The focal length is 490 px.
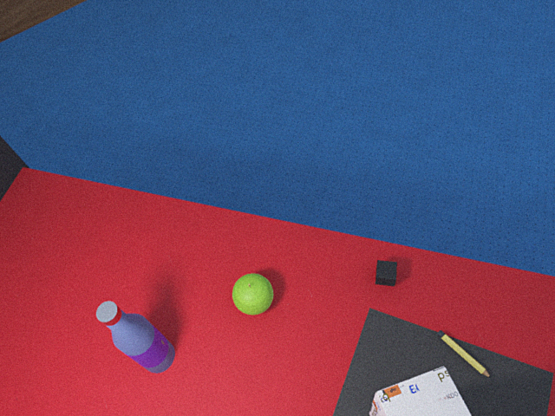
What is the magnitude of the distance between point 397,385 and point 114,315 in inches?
15.16

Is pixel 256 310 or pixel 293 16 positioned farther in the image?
pixel 293 16

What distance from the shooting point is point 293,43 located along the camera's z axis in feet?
7.206

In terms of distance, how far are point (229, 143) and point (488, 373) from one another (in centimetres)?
136.6

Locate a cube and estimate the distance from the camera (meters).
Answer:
(386, 273), 0.859 meters

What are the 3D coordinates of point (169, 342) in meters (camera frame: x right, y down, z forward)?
(-0.189, 0.235, 0.843)

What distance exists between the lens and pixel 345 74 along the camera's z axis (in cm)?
206.2

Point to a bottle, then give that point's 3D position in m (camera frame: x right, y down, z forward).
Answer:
[137, 338], at (-0.209, 0.194, 0.716)

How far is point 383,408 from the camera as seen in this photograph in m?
0.619

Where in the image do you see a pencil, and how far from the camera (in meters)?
[463,353], 0.798 meters

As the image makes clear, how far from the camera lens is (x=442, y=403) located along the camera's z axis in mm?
616

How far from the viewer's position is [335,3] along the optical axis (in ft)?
7.579

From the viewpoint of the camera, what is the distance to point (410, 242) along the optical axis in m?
1.630

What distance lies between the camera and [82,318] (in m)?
0.909

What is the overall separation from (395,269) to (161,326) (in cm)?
43.1

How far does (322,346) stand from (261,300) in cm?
13.0

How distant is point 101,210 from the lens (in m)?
1.037

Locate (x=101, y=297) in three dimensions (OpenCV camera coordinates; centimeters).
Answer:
(-34.2, 17.4, 92.8)
